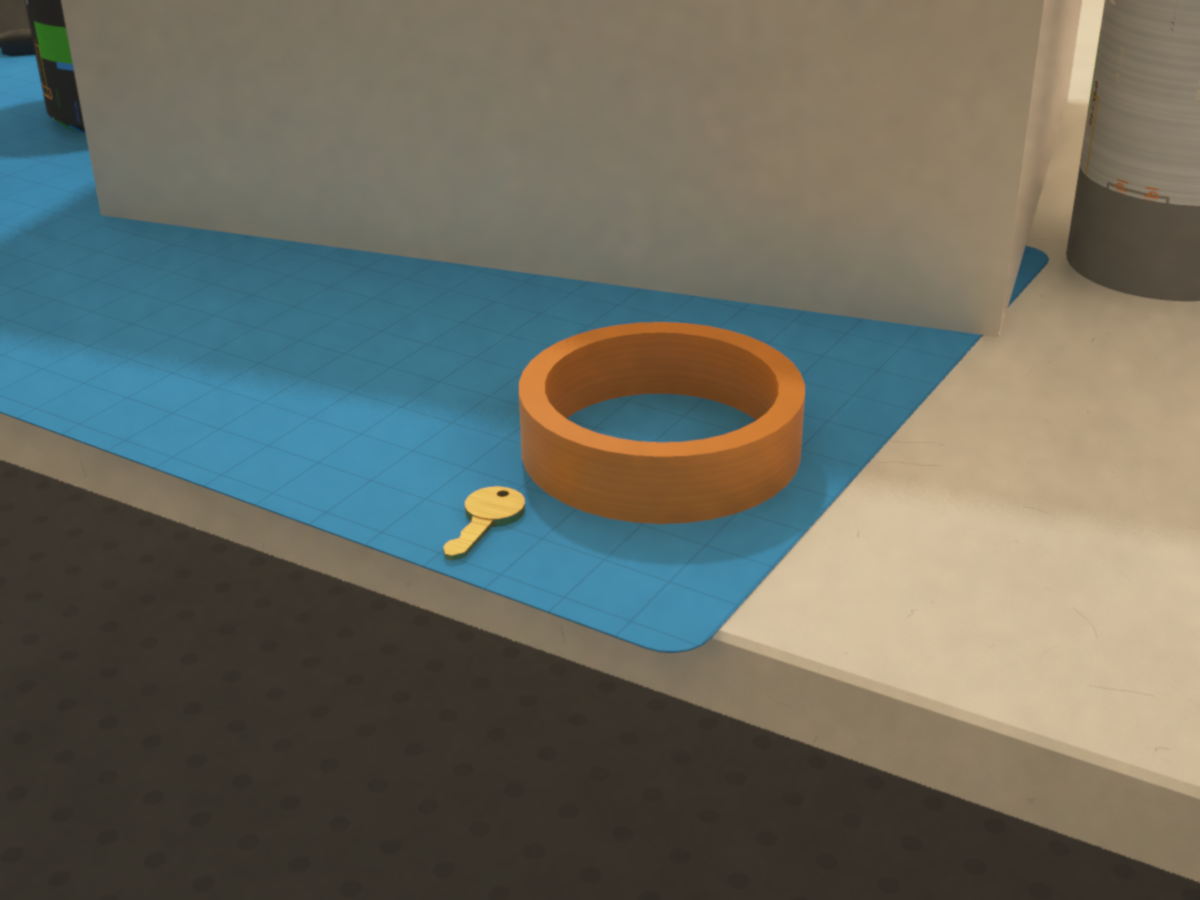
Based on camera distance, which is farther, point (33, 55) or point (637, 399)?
point (33, 55)

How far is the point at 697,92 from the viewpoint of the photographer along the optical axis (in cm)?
57.3

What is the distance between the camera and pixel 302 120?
2.090 ft

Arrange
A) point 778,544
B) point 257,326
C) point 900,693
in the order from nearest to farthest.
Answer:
point 900,693 < point 778,544 < point 257,326

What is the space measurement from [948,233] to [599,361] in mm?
143

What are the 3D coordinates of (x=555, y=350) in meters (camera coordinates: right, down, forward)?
(-0.015, -0.034, 0.521)

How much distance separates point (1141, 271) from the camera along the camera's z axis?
1.990 ft

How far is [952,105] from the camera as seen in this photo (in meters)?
0.544

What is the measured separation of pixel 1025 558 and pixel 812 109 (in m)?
0.196

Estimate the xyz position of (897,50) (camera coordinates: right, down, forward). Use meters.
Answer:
(0.105, -0.141, 0.541)

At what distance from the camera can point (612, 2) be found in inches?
22.35

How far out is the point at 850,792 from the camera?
49.03 inches

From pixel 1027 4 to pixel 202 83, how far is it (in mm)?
336

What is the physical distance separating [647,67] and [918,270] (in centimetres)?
12.7

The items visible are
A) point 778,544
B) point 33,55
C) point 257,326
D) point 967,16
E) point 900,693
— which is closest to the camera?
point 900,693

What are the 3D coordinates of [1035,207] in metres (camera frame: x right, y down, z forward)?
(0.194, -0.108, 0.683)

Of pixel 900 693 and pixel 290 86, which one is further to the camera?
pixel 290 86

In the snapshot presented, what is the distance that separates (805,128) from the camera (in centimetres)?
56.6

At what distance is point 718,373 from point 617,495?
84 millimetres

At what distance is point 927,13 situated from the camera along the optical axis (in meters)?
0.532

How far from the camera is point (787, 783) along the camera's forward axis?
1255 mm

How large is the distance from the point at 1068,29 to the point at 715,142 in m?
0.227

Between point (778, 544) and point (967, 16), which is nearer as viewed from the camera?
point (778, 544)
